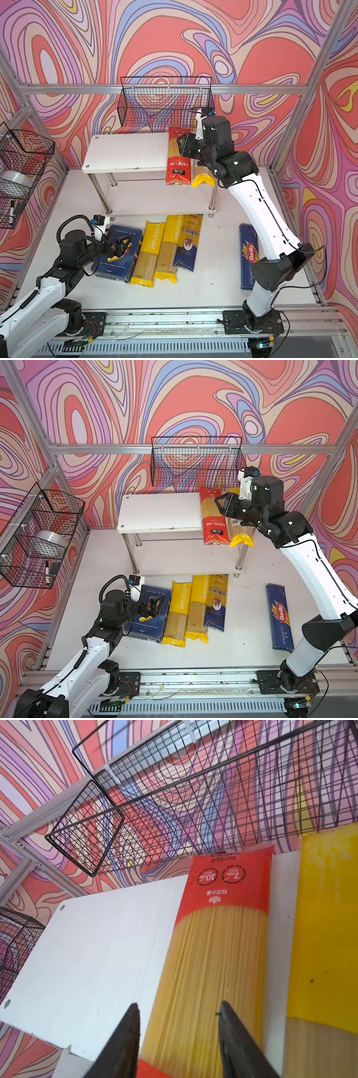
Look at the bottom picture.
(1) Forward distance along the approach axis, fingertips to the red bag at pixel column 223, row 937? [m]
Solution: around 0.063 m
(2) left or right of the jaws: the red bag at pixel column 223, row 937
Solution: right
